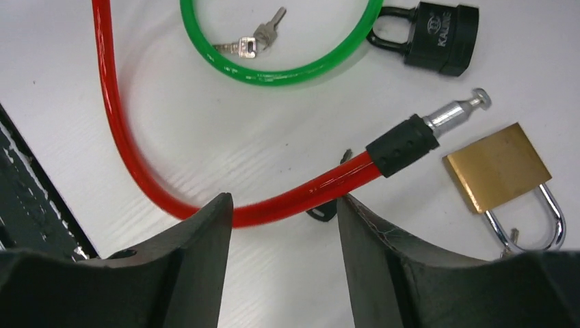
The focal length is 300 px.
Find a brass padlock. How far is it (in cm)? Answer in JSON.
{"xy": [496, 169], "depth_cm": 22.6}
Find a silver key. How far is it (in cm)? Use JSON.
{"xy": [244, 47], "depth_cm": 25.9}
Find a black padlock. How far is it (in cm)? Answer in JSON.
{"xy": [438, 48], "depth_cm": 23.4}
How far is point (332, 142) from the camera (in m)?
0.246
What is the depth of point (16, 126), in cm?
25.2
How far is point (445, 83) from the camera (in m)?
0.254
